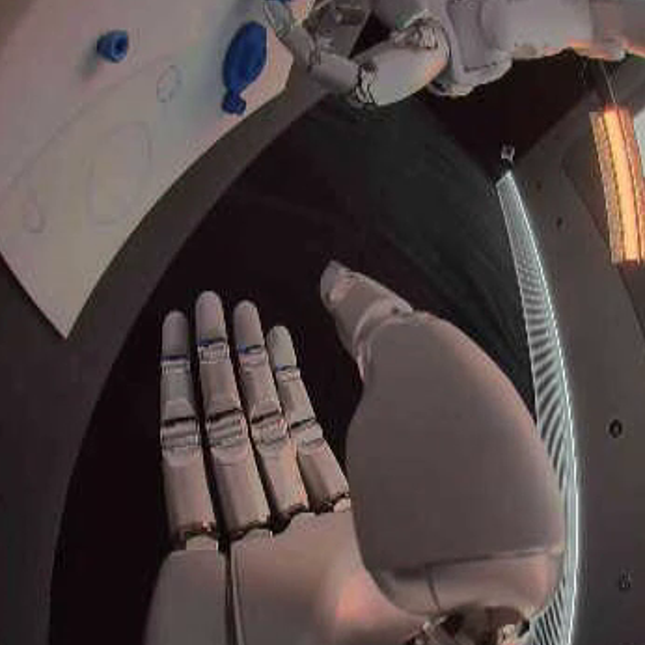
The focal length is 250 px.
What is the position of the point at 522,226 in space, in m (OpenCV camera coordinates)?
(2.026, -0.880, 2.019)

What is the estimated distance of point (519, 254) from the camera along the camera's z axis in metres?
1.988

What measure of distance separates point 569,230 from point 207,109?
2.554 metres

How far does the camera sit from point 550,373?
1331 millimetres

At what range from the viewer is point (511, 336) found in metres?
1.435

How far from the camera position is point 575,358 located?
3.820ft

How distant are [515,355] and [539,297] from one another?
68.4 centimetres

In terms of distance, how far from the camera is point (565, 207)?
59.23 inches

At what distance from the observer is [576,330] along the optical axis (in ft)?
3.944

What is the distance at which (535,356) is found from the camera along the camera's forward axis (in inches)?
59.45

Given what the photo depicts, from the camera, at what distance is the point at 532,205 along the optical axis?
6.333 ft

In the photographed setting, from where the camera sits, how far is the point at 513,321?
5.024ft

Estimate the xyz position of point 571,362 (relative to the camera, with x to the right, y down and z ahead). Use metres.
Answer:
(1.729, 0.167, 1.186)

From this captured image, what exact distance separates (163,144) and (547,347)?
226.0cm

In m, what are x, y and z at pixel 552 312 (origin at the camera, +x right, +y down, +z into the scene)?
(1.815, -0.130, 1.463)
